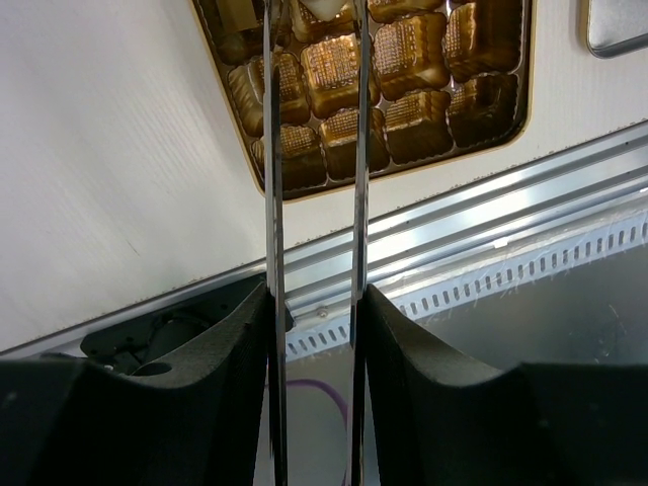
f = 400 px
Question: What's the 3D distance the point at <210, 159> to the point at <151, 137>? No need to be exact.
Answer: Just about 4 cm.

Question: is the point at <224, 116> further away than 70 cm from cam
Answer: no

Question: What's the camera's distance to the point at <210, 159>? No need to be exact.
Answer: It's roughly 30 cm from the lens.

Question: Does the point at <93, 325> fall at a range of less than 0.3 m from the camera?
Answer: no

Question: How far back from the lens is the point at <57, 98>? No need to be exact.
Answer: Around 27 cm.

